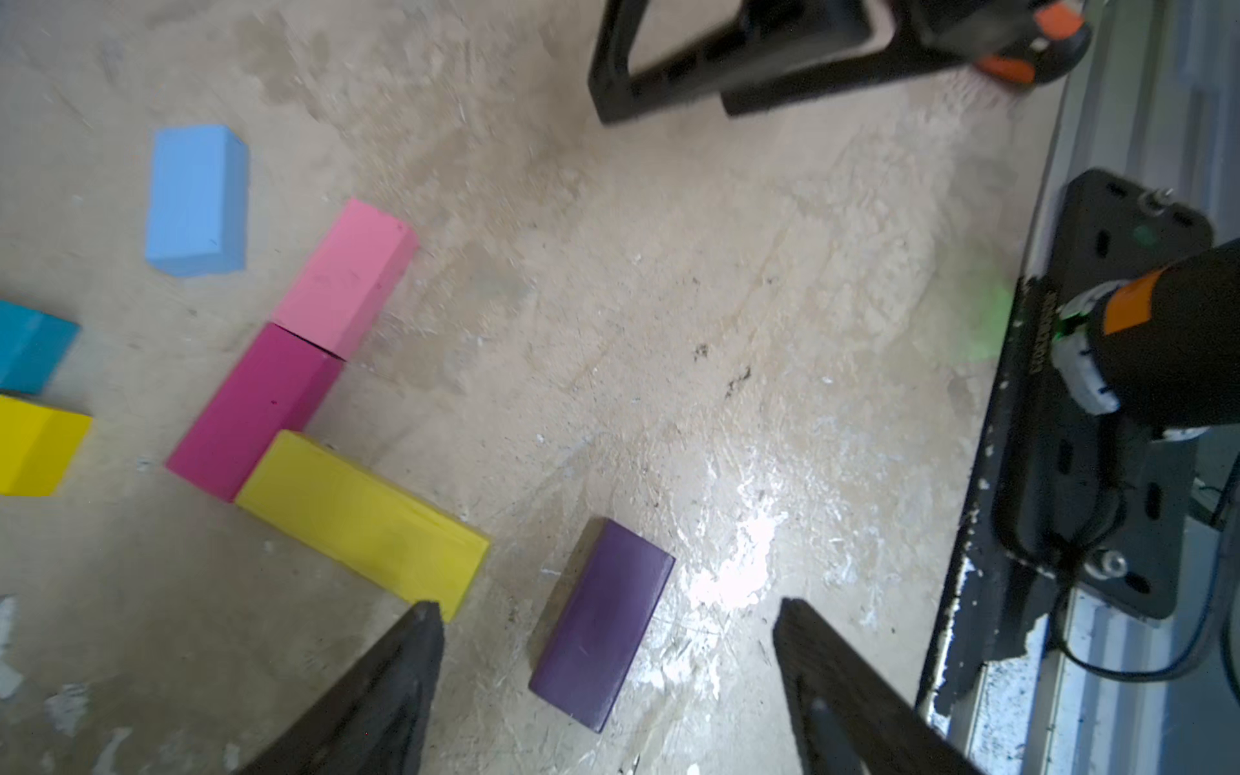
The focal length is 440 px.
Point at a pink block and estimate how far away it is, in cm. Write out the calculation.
Pixel: (347, 277)
Edges: (308, 341), (386, 214)
Apparent span = √((386 - 308)² + (341 - 214)²) = 149 px
Actual span ≈ 5.9 cm
Depth = focal length · actual span / apparent span = 440 · 5.9 / 149 = 17.4 cm
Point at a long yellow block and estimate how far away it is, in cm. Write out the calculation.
Pixel: (362, 516)
Edges: (259, 463), (472, 583)
Apparent span = √((472 - 259)² + (583 - 463)²) = 244 px
Actual span ≈ 9.0 cm
Depth = focal length · actual span / apparent span = 440 · 9.0 / 244 = 16.2 cm
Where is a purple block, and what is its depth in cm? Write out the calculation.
Pixel: (600, 631)
Edges: (565, 607), (639, 643)
Apparent span = √((639 - 565)² + (643 - 607)²) = 82 px
Actual span ≈ 2.9 cm
Depth = focal length · actual span / apparent span = 440 · 2.9 / 82 = 15.6 cm
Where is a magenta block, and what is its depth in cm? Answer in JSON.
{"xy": [256, 409], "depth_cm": 16.4}
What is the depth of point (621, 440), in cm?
18.7
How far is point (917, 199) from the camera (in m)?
0.230
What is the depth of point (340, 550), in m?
0.156
